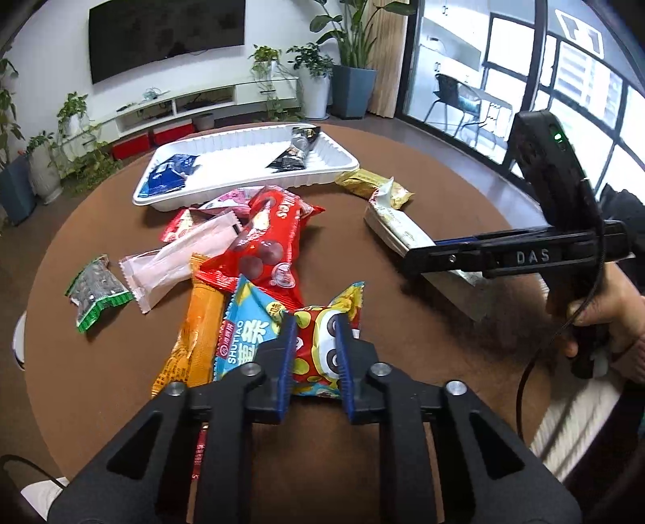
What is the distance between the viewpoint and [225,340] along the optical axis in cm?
15.2

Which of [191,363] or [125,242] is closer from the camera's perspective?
[191,363]

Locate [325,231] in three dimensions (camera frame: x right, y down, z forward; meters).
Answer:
(0.009, -0.034, 0.270)

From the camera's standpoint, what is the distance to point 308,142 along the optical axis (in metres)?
0.390

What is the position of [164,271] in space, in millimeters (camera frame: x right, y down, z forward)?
(-137, 8, 192)

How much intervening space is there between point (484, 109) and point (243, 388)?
294.1 cm

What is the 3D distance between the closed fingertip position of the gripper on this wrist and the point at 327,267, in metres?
0.109

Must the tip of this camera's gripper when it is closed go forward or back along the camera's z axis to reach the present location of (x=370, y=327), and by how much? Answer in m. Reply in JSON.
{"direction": "forward", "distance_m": 0.064}

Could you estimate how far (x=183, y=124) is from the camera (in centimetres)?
185.6

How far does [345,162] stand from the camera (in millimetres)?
341

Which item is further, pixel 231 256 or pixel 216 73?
pixel 216 73

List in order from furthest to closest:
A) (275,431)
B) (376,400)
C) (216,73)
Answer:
(216,73), (275,431), (376,400)

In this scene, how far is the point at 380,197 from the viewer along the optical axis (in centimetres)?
24.3

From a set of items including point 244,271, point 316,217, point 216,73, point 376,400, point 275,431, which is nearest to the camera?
point 376,400

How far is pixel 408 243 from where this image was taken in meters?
0.214

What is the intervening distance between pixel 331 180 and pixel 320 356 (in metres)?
0.263

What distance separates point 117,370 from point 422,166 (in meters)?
0.520

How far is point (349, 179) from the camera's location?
0.321 m

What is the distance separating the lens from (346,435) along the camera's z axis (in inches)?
5.40

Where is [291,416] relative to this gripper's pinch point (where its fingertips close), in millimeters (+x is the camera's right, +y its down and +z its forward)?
(-17, 70, 14)

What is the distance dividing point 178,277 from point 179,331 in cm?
4.9

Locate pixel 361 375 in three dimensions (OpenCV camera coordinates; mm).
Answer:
(15, 39, 79)

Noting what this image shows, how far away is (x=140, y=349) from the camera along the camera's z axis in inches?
6.41

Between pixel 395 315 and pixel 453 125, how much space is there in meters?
2.810

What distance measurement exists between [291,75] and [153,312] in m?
2.471

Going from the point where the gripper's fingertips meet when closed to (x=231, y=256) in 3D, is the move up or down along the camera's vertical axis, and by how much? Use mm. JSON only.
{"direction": "up", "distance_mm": 39}

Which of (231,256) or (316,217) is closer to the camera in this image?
(231,256)
